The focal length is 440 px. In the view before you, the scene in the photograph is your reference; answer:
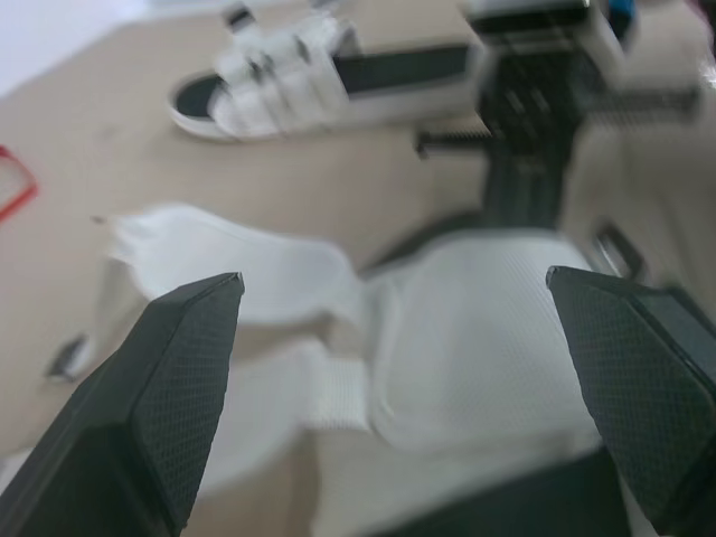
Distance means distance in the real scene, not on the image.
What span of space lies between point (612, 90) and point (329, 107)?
18.2 centimetres

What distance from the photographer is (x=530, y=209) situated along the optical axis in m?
0.192

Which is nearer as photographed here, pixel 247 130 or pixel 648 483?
pixel 648 483

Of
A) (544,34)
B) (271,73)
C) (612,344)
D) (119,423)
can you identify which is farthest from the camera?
(271,73)

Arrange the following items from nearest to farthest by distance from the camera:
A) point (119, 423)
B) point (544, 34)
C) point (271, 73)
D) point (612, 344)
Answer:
point (119, 423)
point (612, 344)
point (544, 34)
point (271, 73)

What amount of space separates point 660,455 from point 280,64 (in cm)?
29.7

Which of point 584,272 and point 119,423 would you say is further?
point 584,272

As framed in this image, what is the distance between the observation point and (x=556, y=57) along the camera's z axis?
0.182 metres

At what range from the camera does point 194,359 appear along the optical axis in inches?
2.92

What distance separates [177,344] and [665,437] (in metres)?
0.074

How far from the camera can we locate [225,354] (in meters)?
0.090

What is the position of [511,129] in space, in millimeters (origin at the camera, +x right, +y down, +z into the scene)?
(69, -63, 199)

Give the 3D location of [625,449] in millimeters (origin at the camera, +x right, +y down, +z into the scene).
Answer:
(45, 31, 74)

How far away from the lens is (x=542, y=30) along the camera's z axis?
7.05 inches

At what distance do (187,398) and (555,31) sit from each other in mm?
192

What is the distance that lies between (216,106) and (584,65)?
243 millimetres

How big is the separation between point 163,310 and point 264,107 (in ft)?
0.883

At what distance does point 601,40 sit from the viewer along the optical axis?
177mm

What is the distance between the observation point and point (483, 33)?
0.603ft

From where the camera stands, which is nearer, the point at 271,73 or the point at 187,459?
the point at 187,459

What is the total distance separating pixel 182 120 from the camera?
337mm

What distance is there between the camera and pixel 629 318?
2.82 inches

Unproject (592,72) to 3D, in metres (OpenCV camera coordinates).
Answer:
(0.096, -0.081, 0.180)
